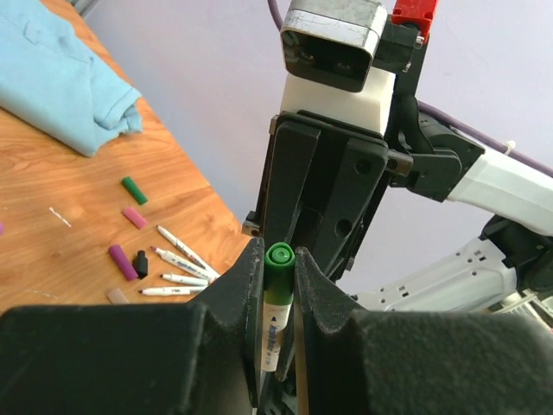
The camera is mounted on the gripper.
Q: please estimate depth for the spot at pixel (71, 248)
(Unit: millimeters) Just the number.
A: 324
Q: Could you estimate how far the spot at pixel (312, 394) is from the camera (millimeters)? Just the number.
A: 65
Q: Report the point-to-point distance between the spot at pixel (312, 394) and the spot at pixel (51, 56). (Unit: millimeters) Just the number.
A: 526
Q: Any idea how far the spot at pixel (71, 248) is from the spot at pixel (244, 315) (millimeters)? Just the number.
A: 318
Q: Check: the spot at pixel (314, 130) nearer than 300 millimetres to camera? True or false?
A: true
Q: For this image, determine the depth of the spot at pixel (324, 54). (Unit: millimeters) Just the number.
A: 148
